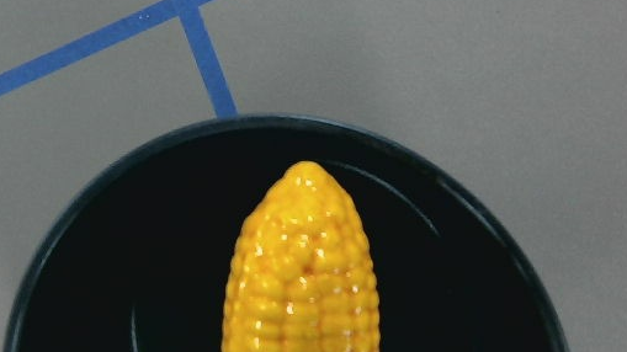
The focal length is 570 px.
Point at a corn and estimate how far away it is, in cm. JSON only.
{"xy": [301, 308], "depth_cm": 13.9}
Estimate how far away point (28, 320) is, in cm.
18.4
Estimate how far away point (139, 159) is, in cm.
17.8
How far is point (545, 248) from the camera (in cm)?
23.7
